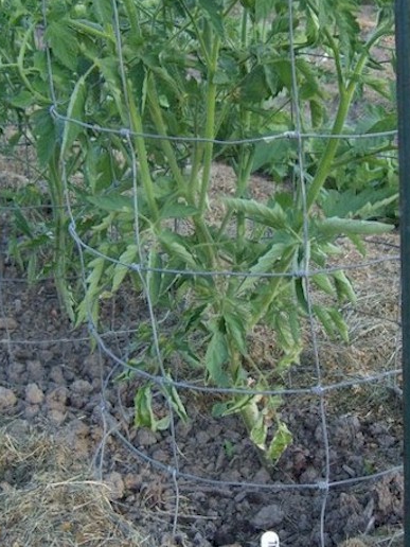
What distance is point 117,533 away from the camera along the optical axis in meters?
2.23

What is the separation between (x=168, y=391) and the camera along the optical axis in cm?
225

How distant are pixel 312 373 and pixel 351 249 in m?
1.06

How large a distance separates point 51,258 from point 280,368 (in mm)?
1397

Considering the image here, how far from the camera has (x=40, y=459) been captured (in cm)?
250

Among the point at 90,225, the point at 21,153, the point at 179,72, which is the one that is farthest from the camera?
the point at 21,153

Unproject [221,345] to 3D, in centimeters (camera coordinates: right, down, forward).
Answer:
(4, 15, 212)

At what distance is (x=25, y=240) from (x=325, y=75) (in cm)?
144

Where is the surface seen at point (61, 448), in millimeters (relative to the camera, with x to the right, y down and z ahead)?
(-360, 442, 2527)

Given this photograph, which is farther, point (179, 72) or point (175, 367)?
point (175, 367)

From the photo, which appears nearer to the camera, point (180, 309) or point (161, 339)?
point (161, 339)

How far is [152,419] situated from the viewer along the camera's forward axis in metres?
2.23

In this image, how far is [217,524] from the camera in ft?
7.62

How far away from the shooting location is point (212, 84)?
2.04 metres

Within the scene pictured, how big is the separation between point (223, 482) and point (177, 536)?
19 cm

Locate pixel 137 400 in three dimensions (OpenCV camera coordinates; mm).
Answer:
(-150, 281, 2225)

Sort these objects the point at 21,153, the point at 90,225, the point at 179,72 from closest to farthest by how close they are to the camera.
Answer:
1. the point at 179,72
2. the point at 90,225
3. the point at 21,153

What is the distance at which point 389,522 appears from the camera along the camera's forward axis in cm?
223

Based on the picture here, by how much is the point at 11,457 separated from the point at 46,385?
39 cm

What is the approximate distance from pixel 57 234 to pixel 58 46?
38.9 inches

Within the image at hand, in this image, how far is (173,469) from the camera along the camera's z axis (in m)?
2.32

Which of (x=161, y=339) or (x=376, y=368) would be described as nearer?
(x=161, y=339)

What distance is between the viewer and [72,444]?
101 inches
